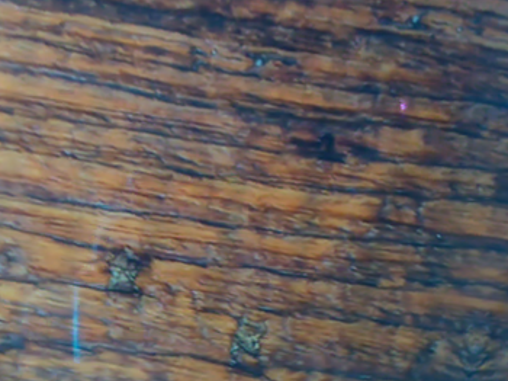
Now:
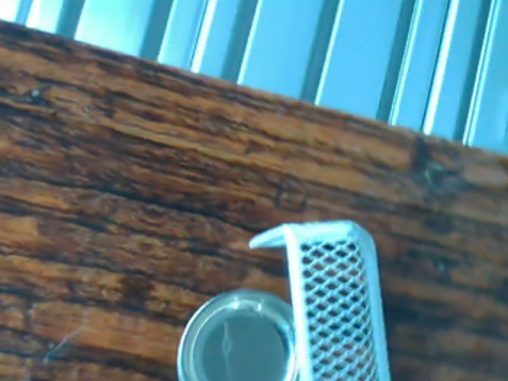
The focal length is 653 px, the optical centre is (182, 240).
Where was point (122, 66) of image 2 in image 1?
out of view
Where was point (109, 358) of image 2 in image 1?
[486, 244]
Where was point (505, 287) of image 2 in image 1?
out of view
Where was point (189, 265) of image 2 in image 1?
out of view
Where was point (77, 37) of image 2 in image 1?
out of view
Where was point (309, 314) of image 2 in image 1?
out of view
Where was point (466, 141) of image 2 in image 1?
out of view
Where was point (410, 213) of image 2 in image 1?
out of view
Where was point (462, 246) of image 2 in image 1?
out of view
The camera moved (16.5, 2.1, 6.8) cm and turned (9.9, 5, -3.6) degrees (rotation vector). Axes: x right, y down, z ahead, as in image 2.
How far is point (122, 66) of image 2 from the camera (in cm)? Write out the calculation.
Match in image 1: out of view, so can't triangulate
Depth by eye ~ 31.1 cm
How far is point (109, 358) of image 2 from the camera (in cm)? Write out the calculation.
Match in image 1: (486, 244)
Lens distortion: small
Corrected for the turn = (486, 244) rotated by (-9.9, -5, 3.6) degrees = (420, 373)
Disparity in x = 420 - 109 = 311 px
Pixels from centre = 420 - 182 = 238 px
Depth = (focal length * move right - pixels from centre * move ahead) / disparity = (653 * 16.5 - 238 * 6.8) / 311 = (10774.5 - 1618.4) / 311 = 9156.1 / 311 = 29.4 cm
